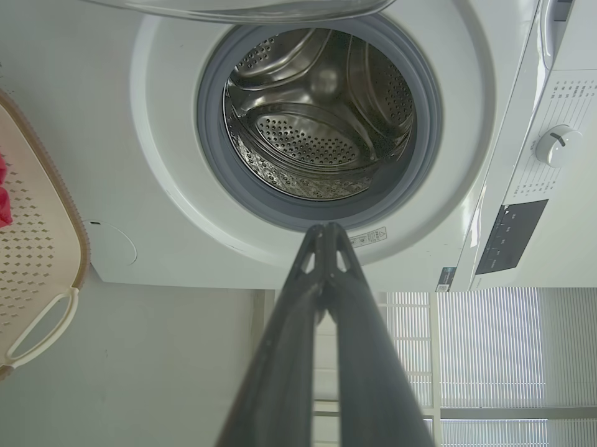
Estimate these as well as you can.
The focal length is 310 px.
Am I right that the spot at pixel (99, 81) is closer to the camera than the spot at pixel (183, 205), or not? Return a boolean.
true
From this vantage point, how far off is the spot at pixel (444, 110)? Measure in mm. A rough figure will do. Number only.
382
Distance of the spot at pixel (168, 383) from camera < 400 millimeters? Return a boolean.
false
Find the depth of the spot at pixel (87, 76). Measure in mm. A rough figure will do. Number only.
412
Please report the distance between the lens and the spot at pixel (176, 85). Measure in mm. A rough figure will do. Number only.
420
